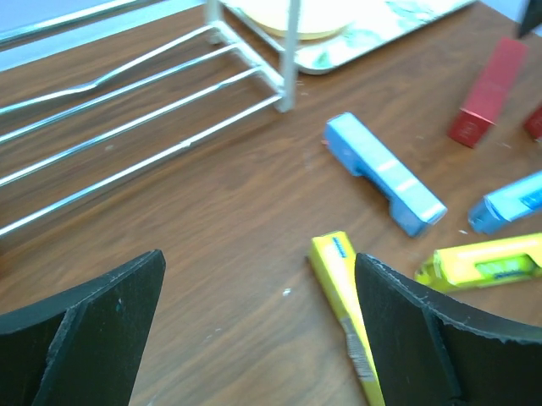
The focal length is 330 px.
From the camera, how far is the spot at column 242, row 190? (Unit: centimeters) 37.9 centimeters
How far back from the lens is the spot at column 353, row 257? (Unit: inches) 11.9 inches
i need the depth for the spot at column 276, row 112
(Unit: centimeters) 44.2 centimeters
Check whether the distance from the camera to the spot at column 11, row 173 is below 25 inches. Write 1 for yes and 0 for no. 1
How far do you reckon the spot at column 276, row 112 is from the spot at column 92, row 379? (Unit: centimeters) 39.5 centimeters
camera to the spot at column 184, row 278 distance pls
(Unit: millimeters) 324 millimeters
